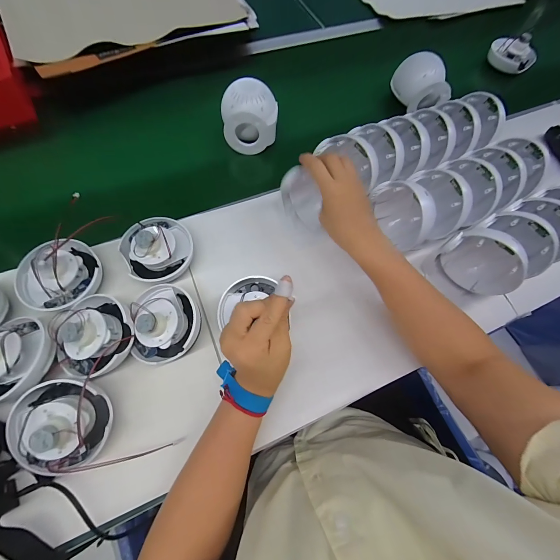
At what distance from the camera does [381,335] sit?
0.433 m

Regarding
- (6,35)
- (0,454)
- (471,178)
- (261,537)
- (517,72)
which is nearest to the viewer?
(261,537)

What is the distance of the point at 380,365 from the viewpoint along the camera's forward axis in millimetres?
426

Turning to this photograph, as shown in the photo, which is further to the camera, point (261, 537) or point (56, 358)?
point (56, 358)

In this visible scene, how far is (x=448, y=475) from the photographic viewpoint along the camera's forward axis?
0.232m

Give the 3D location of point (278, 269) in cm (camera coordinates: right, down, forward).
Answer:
(-0.3, -1.9, 49.0)

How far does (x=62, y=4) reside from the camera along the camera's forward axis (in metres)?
0.565

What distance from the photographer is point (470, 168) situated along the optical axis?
1.453 ft

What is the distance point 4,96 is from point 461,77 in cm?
110.4

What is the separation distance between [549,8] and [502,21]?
36.3 cm

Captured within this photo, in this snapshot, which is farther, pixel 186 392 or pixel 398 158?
pixel 398 158

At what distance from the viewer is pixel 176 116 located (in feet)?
2.378

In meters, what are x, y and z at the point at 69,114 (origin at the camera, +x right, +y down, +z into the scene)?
(-0.475, -0.373, 0.616)

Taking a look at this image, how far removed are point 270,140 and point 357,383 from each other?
464mm

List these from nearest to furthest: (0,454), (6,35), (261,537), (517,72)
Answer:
(261,537) → (0,454) → (6,35) → (517,72)

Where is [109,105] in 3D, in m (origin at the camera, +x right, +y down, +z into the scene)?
(-0.407, -0.417, 0.652)

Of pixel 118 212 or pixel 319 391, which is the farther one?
pixel 118 212

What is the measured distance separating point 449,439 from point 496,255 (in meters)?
0.345

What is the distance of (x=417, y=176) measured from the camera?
44.8 cm

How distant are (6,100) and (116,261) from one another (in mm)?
389

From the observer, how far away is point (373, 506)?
0.226 meters

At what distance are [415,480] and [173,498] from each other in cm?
24.7

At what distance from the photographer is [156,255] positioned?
402mm
